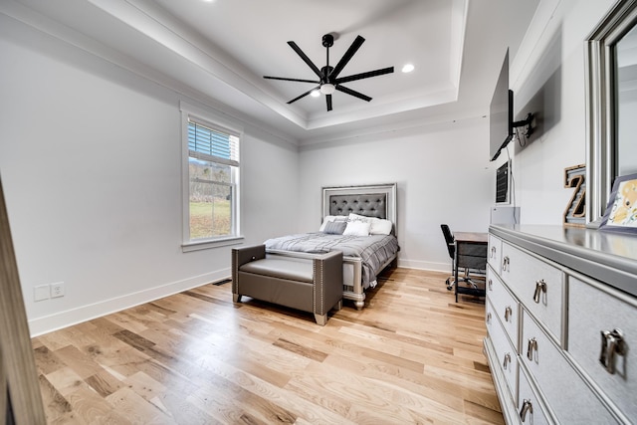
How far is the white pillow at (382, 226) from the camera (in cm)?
407.0
